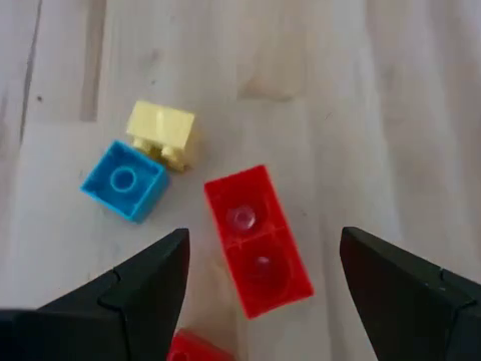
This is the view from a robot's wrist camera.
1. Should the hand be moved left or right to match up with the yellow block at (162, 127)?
Horizontally, the yellow block at (162, 127) is offset from the gripper to the left.
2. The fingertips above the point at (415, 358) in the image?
Yes.
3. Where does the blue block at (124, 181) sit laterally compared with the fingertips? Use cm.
To be in line with the blue block at (124, 181), the fingertips should slide 7.0 cm to the left.
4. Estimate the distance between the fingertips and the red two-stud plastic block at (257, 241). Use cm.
Distance from the claw tips to the red two-stud plastic block at (257, 241) is estimated at 3.6 cm.
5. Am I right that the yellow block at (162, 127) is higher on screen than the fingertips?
Yes.
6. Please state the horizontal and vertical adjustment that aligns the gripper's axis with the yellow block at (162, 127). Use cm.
The in-plane displacement from the gripper axis to the yellow block at (162, 127) amounts to 4.9 cm to the left and 2.6 cm up.
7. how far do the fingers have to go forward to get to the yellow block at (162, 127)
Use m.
Moving straight along its axis, the tool tip reaches the level of the yellow block at (162, 127) after 0.067 m.
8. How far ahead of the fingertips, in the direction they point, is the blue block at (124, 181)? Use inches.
Only counting the approach direction, the blue block at (124, 181) is forward of the fingertip plane by 2.5 in.
